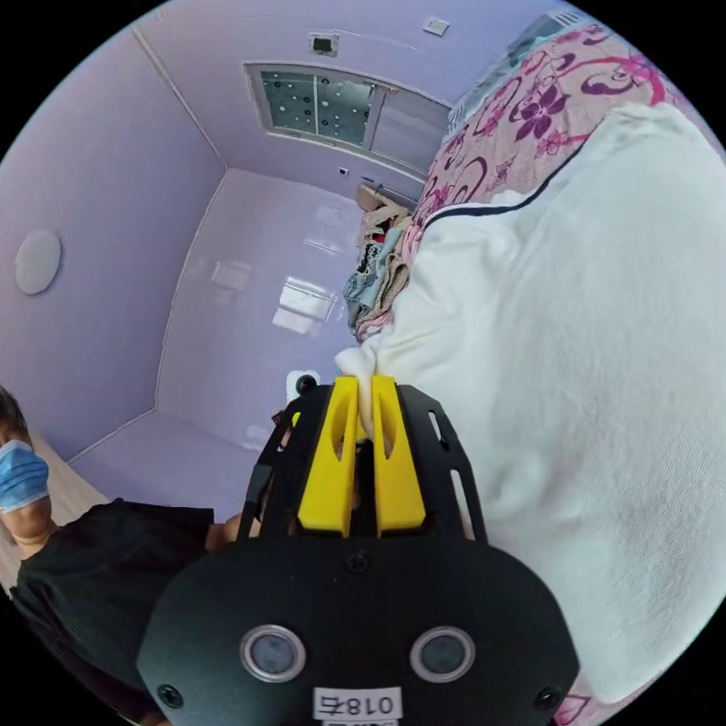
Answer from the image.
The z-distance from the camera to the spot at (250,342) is 226 centimeters.
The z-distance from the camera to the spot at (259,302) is 224 centimeters.
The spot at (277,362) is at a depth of 231 centimeters.
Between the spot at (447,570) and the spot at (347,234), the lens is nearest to the spot at (447,570).
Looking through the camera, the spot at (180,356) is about 217 centimeters away.
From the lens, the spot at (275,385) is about 232 centimeters away.
